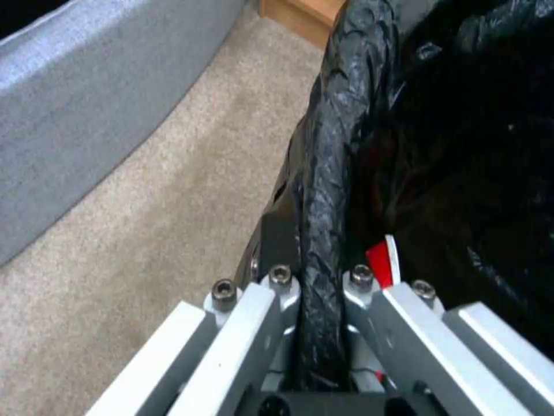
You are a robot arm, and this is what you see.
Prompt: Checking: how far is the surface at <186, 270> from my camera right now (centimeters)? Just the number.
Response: 41.4

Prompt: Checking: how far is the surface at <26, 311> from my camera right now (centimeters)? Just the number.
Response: 36.4

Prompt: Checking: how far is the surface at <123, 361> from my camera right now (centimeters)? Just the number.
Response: 35.6

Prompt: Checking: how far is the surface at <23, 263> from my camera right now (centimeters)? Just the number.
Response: 38.5

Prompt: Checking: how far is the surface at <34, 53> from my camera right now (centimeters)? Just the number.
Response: 30.5

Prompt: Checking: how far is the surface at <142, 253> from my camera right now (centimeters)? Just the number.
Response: 41.3

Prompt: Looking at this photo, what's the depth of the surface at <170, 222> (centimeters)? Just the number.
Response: 43.9

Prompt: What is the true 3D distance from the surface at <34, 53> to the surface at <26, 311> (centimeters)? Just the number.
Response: 24.4

